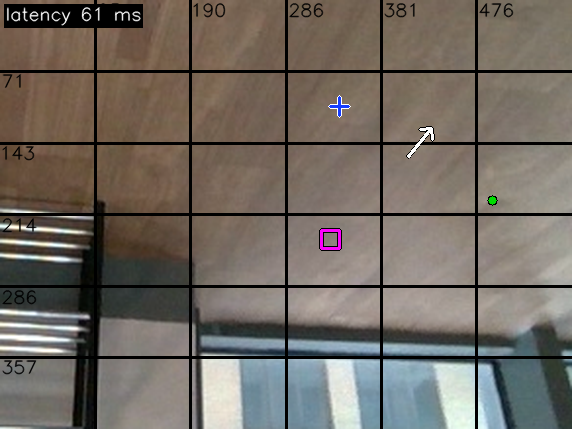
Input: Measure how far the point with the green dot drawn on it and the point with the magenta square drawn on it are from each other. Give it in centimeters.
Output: approx. 28.6 cm
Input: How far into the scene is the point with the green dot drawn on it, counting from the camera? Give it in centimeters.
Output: approx. 136.1 cm
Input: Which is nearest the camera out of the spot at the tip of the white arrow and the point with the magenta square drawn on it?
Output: the spot at the tip of the white arrow
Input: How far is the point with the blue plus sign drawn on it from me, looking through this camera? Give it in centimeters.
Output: approx. 105.7 cm
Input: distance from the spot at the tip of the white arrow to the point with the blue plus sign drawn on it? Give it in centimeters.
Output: approx. 15.4 cm
